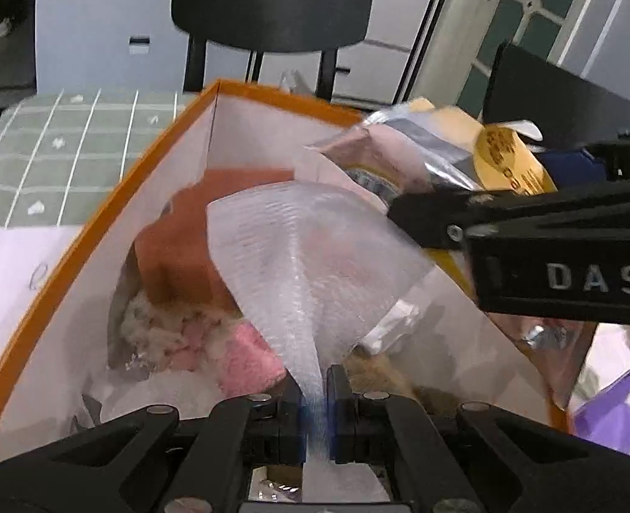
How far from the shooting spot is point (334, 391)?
112 millimetres

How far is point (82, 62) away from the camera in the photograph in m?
1.557

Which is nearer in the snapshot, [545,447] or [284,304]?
[545,447]

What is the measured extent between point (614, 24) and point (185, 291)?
51.84 inches

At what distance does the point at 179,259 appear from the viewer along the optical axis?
226 millimetres

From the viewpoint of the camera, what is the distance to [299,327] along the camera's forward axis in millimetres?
127

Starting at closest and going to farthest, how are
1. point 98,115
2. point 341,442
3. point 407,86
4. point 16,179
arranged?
point 341,442 → point 16,179 → point 98,115 → point 407,86

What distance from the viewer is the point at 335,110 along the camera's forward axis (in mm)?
318

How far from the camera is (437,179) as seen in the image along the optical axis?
148mm

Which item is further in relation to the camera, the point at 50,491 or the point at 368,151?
the point at 368,151

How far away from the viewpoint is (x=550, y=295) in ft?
0.278

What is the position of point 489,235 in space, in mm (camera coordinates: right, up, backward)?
(38, 5, -95)

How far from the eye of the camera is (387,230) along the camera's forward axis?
0.143 m

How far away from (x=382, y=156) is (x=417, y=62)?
202.8 cm

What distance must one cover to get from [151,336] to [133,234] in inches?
2.24

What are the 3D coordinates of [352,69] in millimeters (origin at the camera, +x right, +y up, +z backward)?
(164, 834, -1921)

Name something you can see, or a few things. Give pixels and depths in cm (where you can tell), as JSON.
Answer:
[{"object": "purple packet", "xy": [629, 404], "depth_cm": 20.9}, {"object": "orange-brown cloth", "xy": [181, 250], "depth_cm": 22.8}, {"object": "pack", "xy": [420, 151], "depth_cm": 15.3}, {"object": "orange-rimmed box", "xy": [77, 250], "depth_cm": 16.6}, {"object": "white bubble-wrap sheet", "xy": [304, 250]}]

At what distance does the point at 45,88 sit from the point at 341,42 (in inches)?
55.02
